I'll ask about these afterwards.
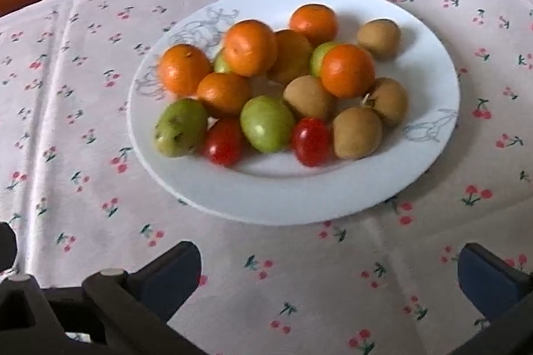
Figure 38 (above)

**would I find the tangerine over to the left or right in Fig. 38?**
right

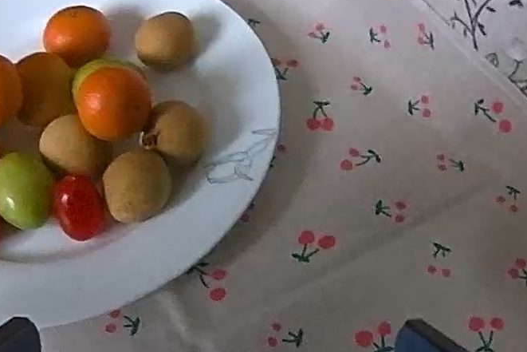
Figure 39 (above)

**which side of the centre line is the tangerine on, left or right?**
left

